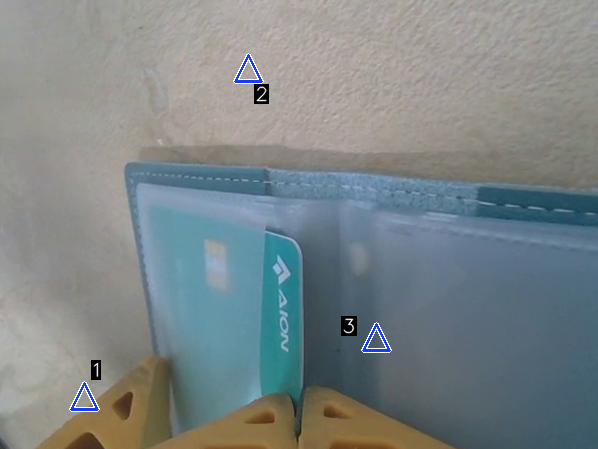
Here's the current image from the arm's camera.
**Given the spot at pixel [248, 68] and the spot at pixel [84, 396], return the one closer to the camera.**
the spot at pixel [248, 68]

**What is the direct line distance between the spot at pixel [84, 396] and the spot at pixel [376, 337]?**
0.181 m

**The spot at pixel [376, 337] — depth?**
0.083 m

